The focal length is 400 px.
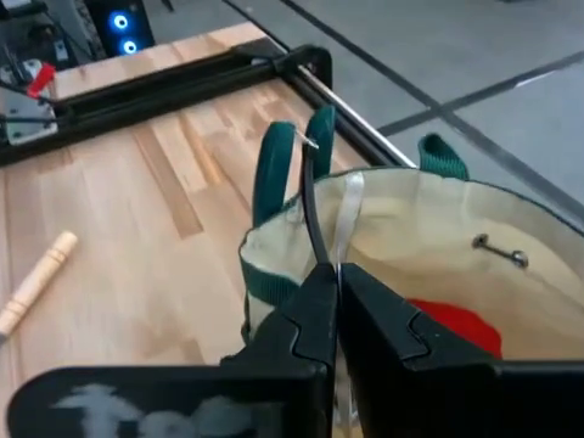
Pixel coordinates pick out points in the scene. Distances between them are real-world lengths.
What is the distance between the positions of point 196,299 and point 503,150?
67.02 inches

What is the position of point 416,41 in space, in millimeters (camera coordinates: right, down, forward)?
(743, -1054, 2306)

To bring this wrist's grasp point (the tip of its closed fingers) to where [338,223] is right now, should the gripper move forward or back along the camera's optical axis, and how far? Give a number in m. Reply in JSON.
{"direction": "forward", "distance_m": 0.102}

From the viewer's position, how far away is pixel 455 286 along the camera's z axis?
9.28 inches

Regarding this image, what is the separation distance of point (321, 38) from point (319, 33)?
0.062 meters

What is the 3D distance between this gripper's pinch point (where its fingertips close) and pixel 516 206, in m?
0.146

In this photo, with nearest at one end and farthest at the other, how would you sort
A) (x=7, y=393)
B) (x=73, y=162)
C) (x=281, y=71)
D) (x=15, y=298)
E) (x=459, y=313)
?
1. (x=459, y=313)
2. (x=7, y=393)
3. (x=15, y=298)
4. (x=73, y=162)
5. (x=281, y=71)

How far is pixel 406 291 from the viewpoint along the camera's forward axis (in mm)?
248

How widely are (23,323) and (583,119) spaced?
7.228 feet

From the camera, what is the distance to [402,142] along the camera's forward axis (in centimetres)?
172.8

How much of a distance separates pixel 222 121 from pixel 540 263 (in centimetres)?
38.5

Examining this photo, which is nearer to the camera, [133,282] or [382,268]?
[382,268]

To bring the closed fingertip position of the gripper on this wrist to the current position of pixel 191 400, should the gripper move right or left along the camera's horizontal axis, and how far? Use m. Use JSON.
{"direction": "left", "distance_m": 0.023}

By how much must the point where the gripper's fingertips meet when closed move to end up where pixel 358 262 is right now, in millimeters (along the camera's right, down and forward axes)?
(27, 9, 135)

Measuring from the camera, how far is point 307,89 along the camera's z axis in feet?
1.657

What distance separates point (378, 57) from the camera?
7.258 feet

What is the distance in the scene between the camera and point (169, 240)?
1.214ft

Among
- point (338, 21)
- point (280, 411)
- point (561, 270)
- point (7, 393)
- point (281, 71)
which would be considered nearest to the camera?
point (280, 411)

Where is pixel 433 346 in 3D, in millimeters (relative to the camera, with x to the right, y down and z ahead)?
(23, 20, 62)

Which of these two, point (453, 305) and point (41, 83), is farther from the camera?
point (41, 83)

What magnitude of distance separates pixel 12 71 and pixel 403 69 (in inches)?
77.79

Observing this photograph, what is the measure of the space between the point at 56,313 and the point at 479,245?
322mm

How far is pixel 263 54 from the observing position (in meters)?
0.545

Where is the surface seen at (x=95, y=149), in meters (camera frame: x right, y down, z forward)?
(-0.227, -0.081, 0.463)

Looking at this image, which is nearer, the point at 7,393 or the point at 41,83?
the point at 7,393

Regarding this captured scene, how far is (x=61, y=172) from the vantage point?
43.9 cm

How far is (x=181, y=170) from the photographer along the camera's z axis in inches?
16.99
